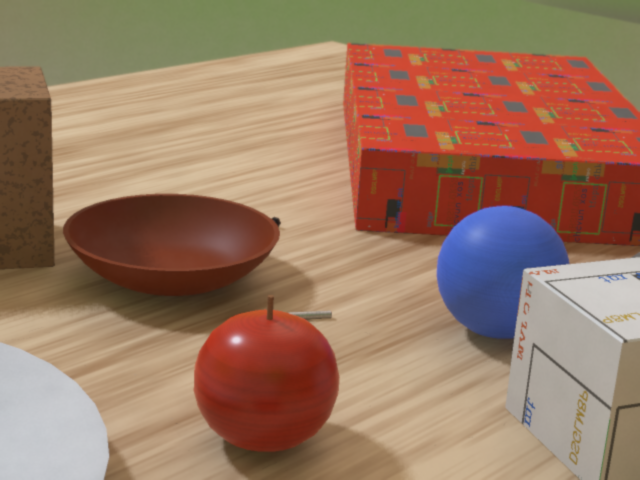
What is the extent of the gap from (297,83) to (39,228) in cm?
47.5

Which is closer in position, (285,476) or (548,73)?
(285,476)

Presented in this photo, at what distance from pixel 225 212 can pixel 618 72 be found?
157.13 inches

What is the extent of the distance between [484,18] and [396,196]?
15.549ft

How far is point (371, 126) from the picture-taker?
772 mm

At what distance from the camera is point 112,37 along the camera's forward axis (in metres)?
4.492

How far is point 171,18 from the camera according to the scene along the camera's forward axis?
16.062 feet

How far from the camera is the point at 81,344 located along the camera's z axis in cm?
57.8

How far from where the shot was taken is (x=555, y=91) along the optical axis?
893 mm

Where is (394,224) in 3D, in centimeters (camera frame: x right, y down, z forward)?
(4.6, -1.0, 74.3)

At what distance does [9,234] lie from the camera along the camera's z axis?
2.129 ft

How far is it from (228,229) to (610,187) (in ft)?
0.774

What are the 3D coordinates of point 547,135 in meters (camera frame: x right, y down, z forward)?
(0.147, -0.068, 0.778)

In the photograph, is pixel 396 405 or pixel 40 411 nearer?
pixel 40 411

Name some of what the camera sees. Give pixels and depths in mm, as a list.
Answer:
- bowl (171, 242): 692 mm

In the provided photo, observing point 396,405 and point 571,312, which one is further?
point 396,405

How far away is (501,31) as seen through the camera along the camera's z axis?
5.071 meters

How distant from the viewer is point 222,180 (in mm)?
820
